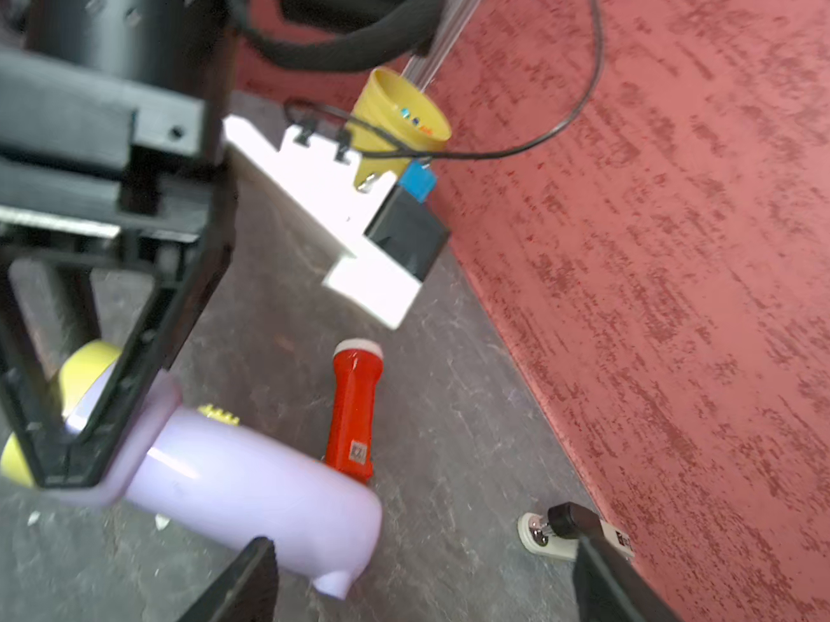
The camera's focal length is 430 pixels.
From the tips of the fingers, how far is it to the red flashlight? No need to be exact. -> The gap between the jaw tips and the red flashlight is about 301 millimeters.
